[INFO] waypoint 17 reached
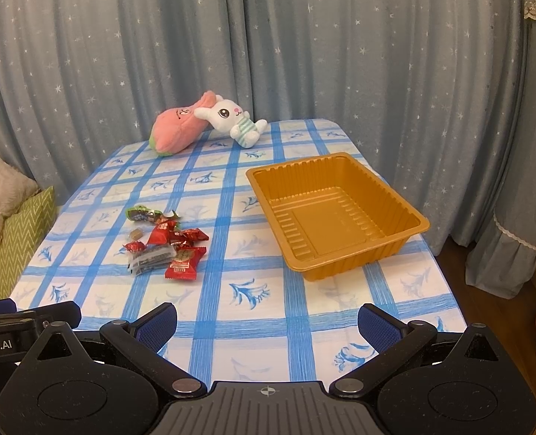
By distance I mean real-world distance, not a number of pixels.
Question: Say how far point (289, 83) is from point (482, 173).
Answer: It comes to 104.0 cm.

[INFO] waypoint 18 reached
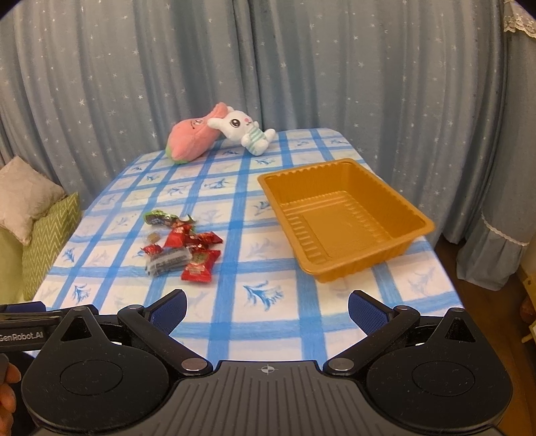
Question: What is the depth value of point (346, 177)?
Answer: 51.7 cm, roughly.

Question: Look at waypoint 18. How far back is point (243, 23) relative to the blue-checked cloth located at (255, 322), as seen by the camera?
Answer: Point (243, 23) is 33.5 cm farther back.

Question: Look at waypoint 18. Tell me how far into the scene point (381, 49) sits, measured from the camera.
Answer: Somewhere near 69.2 cm.

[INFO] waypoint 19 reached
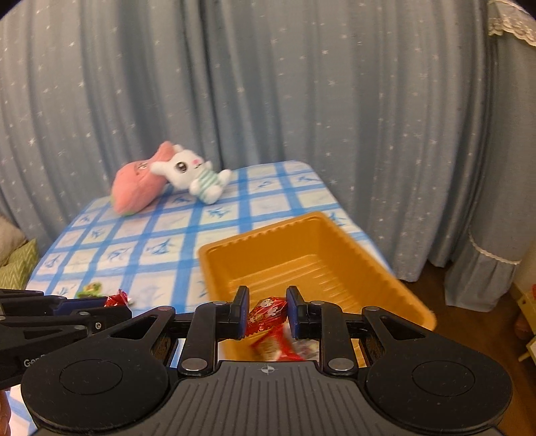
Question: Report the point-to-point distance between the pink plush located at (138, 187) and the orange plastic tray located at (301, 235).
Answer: It's about 43.5 cm.

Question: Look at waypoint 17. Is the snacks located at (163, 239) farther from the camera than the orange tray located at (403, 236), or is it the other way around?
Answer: The snacks, it's more distant.

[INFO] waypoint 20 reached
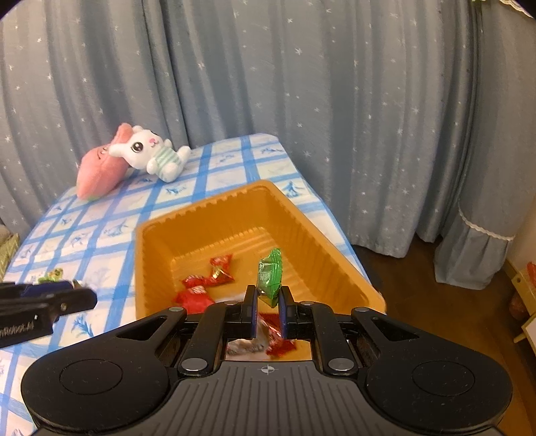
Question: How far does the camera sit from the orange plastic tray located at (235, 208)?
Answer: 37.7 cm, roughly.

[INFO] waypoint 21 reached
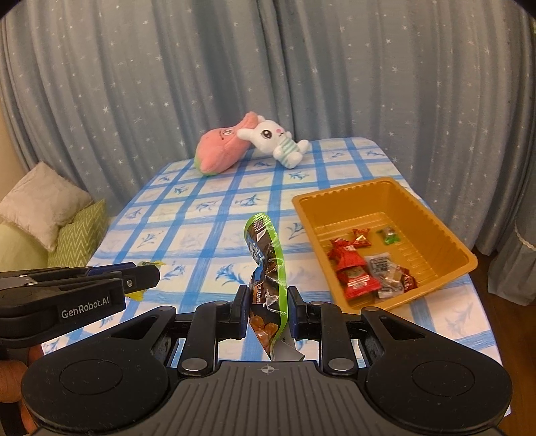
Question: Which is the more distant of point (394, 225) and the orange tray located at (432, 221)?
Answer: Point (394, 225) is deeper.

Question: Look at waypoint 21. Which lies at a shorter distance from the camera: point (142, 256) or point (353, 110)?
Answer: Point (142, 256), I think.

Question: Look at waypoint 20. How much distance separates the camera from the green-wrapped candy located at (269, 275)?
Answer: The green-wrapped candy located at (269, 275) sits about 13.3 cm away.

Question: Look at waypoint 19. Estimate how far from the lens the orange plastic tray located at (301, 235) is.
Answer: The depth is 41.6 cm.

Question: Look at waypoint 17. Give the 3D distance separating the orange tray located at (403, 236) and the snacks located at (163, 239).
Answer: 37.2 cm or so.

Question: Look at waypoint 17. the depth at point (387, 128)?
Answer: Looks like 101.2 cm.

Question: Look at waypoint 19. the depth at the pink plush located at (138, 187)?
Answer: It's 57.9 cm away.

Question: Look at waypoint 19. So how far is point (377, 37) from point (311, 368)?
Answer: Just about 103.4 cm.

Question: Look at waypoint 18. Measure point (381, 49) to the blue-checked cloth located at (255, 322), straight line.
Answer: I'd say 100.4 cm.

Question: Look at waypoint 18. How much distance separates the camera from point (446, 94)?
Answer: Its depth is about 77.3 cm.

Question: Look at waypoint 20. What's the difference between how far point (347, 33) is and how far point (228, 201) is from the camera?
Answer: Point (347, 33) sits 27.0 cm further back.

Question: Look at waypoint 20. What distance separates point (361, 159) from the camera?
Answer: Around 100.2 cm.

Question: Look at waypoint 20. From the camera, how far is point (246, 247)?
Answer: That's 36.8 cm.

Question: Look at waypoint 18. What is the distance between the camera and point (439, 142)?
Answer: Its depth is about 92.0 cm.

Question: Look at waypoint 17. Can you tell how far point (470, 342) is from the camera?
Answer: Around 6.2 cm.

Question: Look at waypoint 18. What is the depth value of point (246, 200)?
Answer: Its depth is about 54.7 cm.

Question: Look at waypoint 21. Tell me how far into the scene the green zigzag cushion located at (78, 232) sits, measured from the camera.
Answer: Somewhere near 86.6 cm.

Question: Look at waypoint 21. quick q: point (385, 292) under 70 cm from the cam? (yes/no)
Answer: Yes.

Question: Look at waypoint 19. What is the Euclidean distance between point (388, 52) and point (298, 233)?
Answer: My estimate is 82.7 cm.

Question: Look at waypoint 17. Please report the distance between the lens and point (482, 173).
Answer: Around 108.1 cm.

